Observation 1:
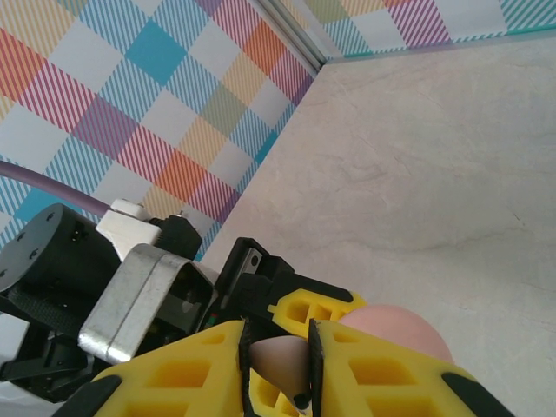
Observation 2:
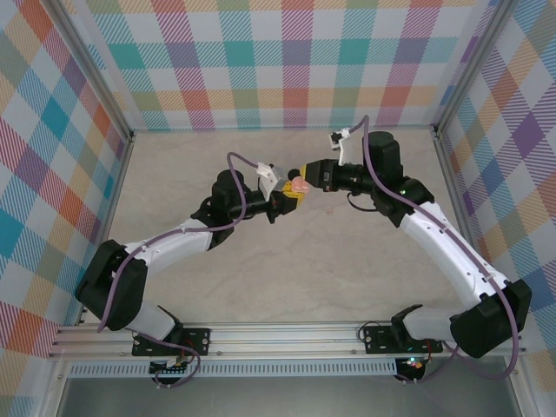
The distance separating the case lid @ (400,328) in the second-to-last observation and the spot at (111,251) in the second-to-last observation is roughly 15.6 centimetres.
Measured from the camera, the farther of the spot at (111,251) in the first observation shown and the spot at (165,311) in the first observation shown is the spot at (111,251) in the first observation shown.
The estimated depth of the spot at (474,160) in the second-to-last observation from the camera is 43.2 centimetres.
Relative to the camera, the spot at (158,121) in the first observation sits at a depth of 68.7 centimetres.
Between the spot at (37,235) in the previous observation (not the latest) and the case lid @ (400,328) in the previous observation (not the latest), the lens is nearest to the case lid @ (400,328) in the previous observation (not the latest).
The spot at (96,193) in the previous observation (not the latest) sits 65.4 centimetres from the camera.
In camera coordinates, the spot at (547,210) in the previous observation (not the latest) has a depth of 35.1 centimetres.
